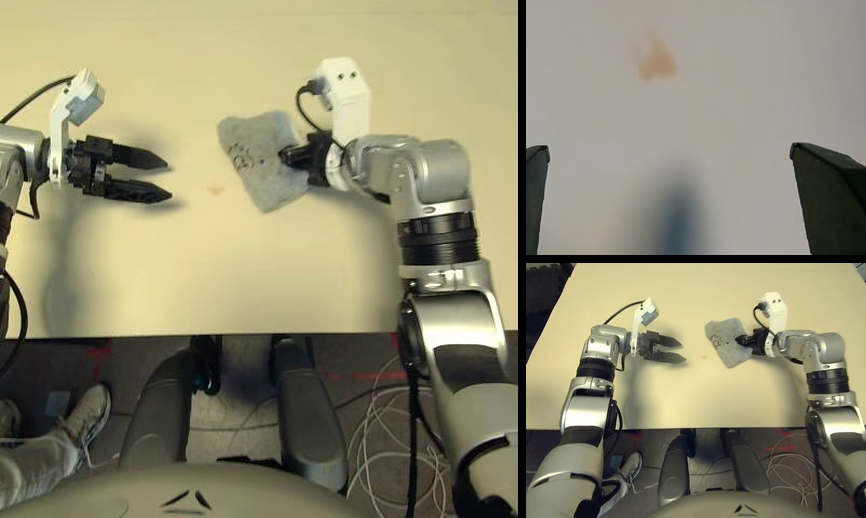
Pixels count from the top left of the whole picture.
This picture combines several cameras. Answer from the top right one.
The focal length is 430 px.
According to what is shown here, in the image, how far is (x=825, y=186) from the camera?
0.344 feet

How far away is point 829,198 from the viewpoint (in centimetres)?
10.3

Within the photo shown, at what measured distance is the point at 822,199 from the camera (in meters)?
0.11

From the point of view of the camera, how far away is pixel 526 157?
0.330ft

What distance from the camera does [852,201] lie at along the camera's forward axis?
0.303 feet

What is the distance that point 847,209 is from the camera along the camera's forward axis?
94 mm
